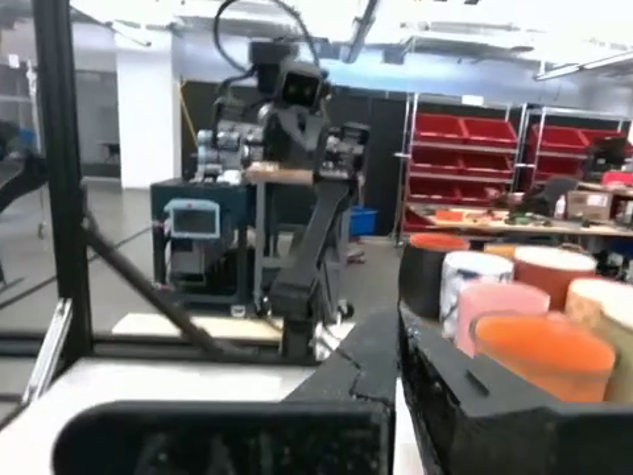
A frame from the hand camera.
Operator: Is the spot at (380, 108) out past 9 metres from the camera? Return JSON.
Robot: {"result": false}
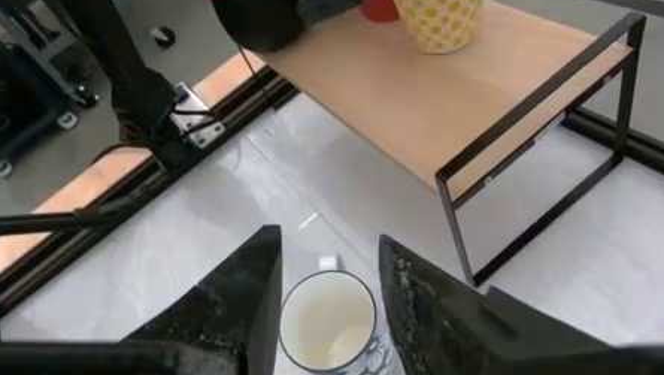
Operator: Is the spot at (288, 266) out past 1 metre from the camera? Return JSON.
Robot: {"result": false}
